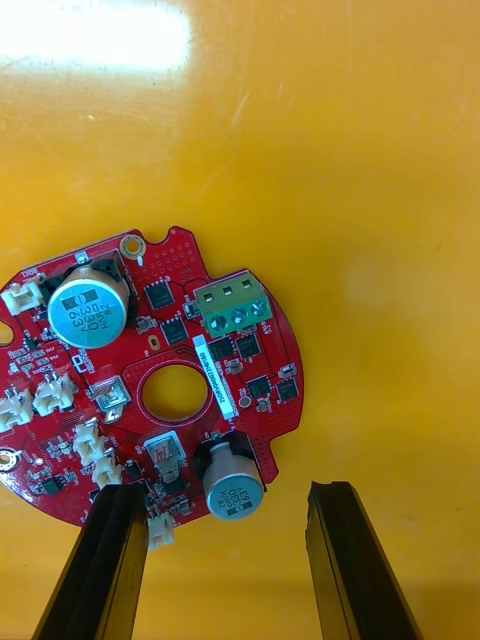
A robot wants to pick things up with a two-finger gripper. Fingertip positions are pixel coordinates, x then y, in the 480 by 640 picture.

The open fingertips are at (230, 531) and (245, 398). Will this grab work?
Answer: Yes

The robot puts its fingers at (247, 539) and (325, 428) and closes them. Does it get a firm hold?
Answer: No

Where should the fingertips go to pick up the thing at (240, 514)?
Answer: [[166, 488], [290, 451]]

